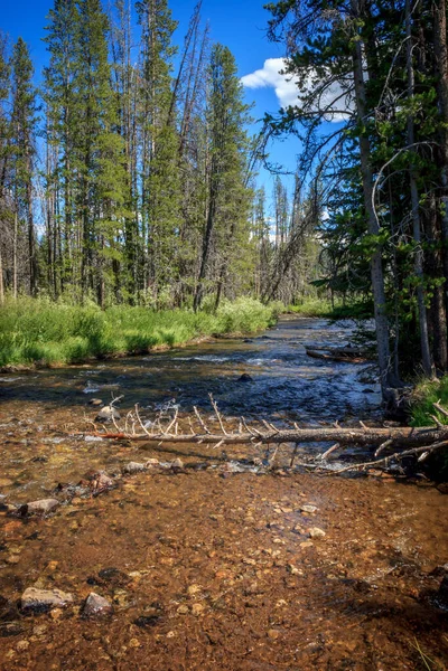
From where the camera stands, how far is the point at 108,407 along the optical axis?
7.72 m

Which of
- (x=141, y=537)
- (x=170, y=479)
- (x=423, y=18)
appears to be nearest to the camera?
(x=141, y=537)

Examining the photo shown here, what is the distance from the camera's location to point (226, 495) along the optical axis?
14.8ft

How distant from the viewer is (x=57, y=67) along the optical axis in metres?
23.1

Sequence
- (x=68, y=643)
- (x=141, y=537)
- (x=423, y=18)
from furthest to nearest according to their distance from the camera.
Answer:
(x=423, y=18) → (x=141, y=537) → (x=68, y=643)

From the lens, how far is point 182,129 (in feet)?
91.4

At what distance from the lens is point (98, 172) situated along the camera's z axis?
22.2 meters

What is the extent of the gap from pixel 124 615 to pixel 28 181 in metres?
29.7

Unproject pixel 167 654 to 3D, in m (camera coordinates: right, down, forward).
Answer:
(-0.33, 1.89, 2.35)

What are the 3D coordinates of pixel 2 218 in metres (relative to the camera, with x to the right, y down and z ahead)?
(-13.22, -7.00, 23.81)

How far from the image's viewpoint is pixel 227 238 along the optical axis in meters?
31.1

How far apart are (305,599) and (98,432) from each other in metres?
4.52

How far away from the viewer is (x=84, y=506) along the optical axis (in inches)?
166

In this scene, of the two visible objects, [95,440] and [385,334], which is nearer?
[95,440]

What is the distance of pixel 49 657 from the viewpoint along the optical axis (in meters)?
2.32

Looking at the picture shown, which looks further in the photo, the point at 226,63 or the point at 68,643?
the point at 226,63

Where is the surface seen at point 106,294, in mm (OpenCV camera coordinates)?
(-7491, -2616, 25500)

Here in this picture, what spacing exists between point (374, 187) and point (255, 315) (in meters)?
22.2

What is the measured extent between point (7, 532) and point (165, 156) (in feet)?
78.6

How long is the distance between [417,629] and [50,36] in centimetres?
3067

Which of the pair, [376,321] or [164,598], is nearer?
[164,598]

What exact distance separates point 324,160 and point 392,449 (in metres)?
5.45

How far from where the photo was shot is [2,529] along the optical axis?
371cm
